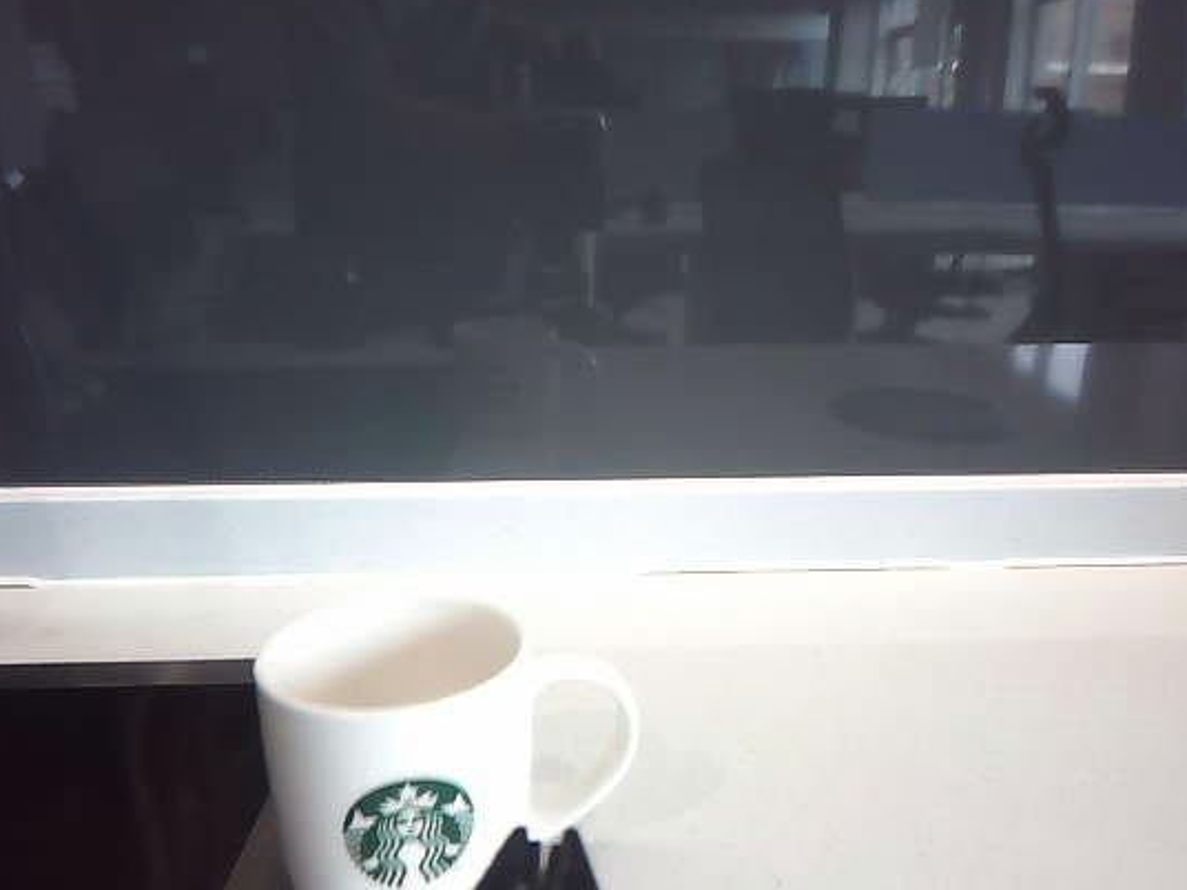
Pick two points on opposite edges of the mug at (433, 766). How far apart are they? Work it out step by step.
Actual size ≈ 12.1 cm
Endpoints: (271, 792), (636, 734)
Size in the image = sqrt((636 - 271)^2 + (792 - 734)^2) = 370 px
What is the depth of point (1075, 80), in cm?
54.7
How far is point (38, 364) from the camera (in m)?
0.56
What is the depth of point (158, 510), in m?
0.58
